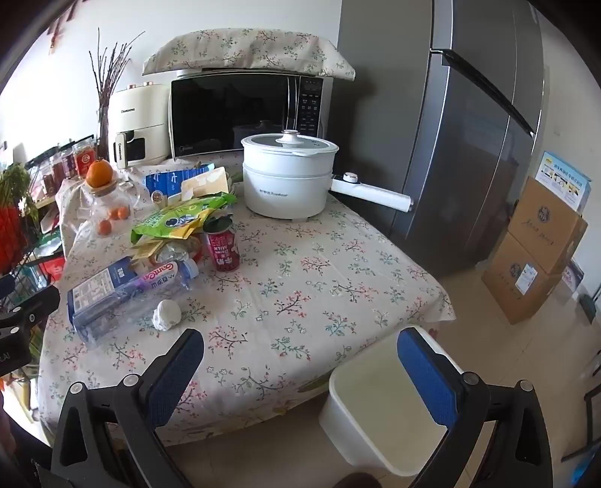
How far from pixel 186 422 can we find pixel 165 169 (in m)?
0.680

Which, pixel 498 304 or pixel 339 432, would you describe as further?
pixel 498 304

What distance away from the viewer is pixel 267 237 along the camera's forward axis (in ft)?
1.612

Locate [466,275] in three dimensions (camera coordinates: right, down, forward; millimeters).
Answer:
(835, 138, 939)

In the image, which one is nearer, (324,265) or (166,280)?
(166,280)

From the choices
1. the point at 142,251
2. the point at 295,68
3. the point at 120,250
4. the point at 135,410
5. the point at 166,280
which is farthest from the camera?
the point at 295,68

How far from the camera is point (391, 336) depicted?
1.180 feet

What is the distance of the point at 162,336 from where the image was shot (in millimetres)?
270

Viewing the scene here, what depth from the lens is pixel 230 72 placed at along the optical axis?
0.488 meters

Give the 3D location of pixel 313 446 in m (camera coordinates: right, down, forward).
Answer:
(0.029, 0.459, 0.377)

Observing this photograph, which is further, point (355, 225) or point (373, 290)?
point (355, 225)

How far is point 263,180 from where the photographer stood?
1.613 ft

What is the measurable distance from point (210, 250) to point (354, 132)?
0.691 metres

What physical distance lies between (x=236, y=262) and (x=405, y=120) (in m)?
0.573

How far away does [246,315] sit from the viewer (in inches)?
12.67

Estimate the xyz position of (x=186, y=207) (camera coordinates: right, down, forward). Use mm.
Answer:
(-193, -65, 358)

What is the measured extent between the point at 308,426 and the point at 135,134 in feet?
3.154

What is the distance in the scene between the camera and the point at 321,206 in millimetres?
574

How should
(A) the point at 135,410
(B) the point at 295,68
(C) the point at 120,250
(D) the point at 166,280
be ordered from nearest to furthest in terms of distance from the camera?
1. (A) the point at 135,410
2. (D) the point at 166,280
3. (C) the point at 120,250
4. (B) the point at 295,68

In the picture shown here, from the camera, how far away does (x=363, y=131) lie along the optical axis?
0.729m

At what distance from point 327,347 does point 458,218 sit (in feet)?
2.256

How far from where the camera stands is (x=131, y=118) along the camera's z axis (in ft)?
1.659

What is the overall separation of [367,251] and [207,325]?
0.346 m
